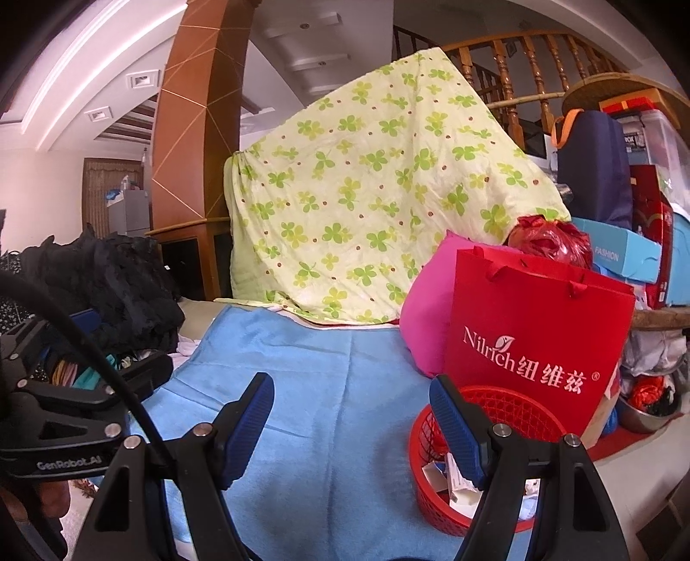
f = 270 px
the spot at (210, 243) distance to camera (inches) ... 42.8
the spot at (196, 278) distance to camera (inches) ... 44.5
the spot at (186, 271) distance to camera (inches) ... 44.3
the spot at (199, 260) distance to camera (inches) ... 43.2
the spot at (175, 352) distance to camera (inches) ... 31.0
the spot at (192, 341) distance to camera (inches) ... 33.3
the spot at (361, 216) distance from viewpoint (inches) ... 44.6
spatial distance the spot at (196, 278) to the spot at (192, 341) (inches) ... 16.3
